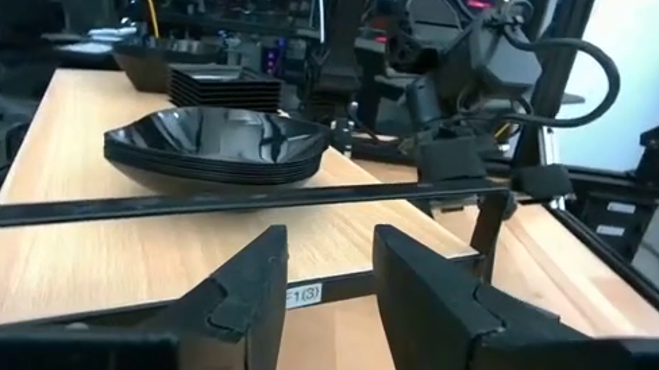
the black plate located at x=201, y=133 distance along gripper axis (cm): 12.4
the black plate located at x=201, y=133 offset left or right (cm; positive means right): -5.7
